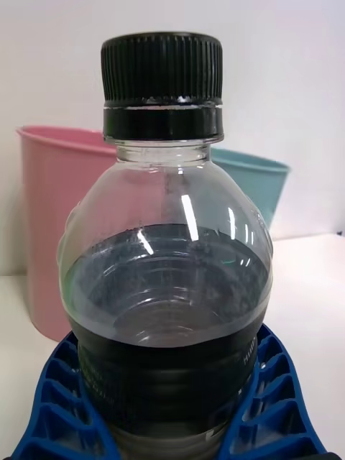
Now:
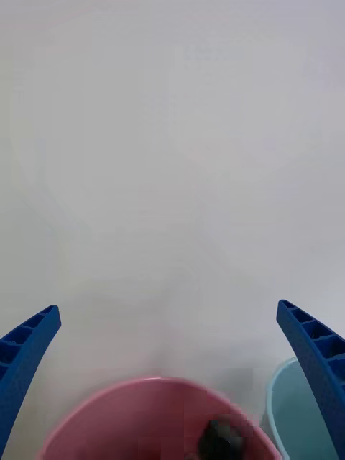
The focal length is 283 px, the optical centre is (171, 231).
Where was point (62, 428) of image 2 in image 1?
[45, 127]
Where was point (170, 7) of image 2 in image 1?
out of view
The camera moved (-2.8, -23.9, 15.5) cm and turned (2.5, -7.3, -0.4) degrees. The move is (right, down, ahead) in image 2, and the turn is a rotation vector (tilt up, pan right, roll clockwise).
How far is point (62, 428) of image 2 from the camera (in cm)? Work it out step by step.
In image 1: (45, 127)
Lens distortion: small
Corrected for the turn = (45, 127) rotated by (-2.5, 7.3, 0.4) degrees = (88, 144)
Parallax in y = 144 − 428 = -284 px
Pixels from centre = 144 − 231 = -87 px
Depth = (focal length × move down − pixels from centre × move ahead) / parallax = (283 × (-23.9) − (-87) × 15.5) / (-284) = (-6763.7 − (-1348.5)) / (-284) = -5415.2 / (-284) = 19.1 cm
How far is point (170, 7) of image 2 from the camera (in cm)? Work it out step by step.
In image 1: out of view, so can't triangulate
Estimated depth ≈ 18.8 cm
